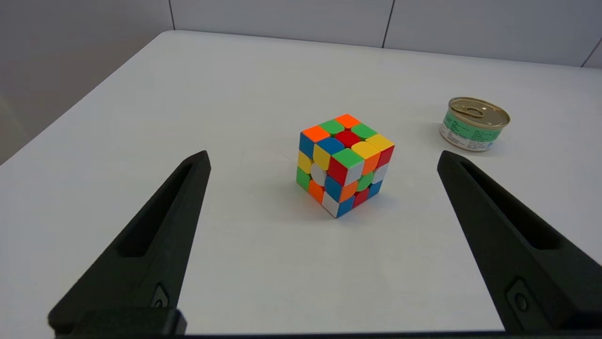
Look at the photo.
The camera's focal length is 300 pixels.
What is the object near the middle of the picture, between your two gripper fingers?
It is a scrambled Rubik's cube.
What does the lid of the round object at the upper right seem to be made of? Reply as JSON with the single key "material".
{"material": "metal"}
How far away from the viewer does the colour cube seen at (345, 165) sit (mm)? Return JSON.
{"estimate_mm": 226}
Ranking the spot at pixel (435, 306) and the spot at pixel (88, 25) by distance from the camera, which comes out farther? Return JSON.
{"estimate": "spot at pixel (88, 25)"}
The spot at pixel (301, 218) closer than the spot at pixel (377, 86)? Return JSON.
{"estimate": true}
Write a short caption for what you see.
Puzzle cube and tin can on a white table
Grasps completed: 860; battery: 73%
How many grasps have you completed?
860 grasps
